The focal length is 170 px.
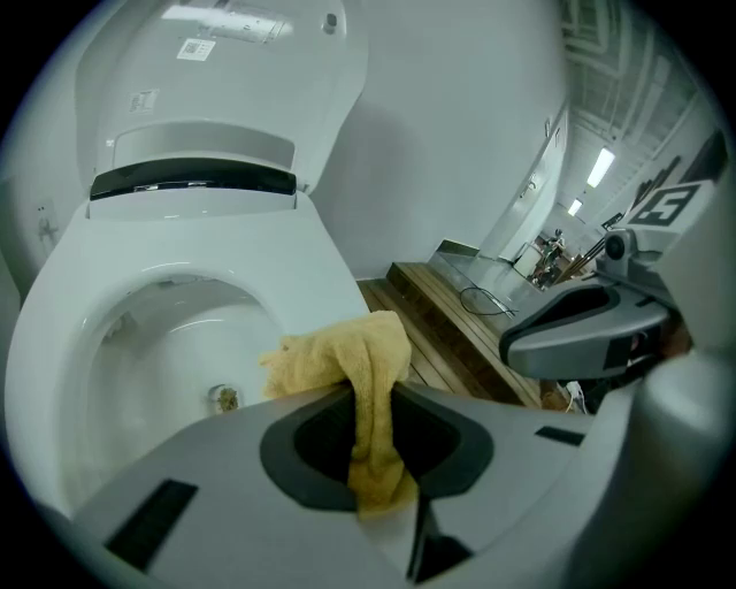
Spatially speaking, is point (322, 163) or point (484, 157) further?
point (484, 157)

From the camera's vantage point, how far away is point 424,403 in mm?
68

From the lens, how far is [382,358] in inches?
3.72

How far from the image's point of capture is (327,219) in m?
0.53

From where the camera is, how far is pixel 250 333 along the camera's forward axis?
26.3 cm

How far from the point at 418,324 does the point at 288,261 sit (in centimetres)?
68.3

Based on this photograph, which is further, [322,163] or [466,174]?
[466,174]

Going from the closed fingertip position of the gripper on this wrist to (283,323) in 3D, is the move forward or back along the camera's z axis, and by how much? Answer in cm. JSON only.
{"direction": "forward", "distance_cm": 3.2}

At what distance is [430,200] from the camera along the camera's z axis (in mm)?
719

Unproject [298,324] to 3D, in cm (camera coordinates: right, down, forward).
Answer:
(-6.0, 2.6, 14.2)

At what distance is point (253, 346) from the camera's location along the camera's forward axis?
0.26 metres

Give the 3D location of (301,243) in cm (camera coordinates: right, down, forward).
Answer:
(-8.1, -6.3, 19.9)

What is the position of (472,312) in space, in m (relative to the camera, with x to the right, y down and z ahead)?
(0.533, 0.089, 0.817)

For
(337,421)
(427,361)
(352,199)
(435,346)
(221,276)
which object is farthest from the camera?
(435,346)

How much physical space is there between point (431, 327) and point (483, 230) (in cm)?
110.4

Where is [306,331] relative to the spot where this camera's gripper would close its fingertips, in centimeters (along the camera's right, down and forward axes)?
(-6.0, -2.3, 2.9)

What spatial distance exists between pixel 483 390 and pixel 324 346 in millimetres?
797

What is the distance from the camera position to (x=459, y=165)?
2.092ft

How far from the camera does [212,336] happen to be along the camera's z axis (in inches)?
9.23

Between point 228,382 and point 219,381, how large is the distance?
0.70 inches

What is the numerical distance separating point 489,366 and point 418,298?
43.0 centimetres

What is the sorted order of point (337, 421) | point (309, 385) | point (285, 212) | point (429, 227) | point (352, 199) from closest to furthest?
1. point (337, 421)
2. point (309, 385)
3. point (285, 212)
4. point (352, 199)
5. point (429, 227)

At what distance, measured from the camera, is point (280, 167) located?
0.733ft

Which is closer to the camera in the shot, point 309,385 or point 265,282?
point 309,385

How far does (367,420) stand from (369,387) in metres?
0.02

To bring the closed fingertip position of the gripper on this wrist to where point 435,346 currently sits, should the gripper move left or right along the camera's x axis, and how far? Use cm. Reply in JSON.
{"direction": "right", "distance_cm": 27.5}

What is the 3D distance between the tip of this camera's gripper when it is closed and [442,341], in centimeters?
71.9
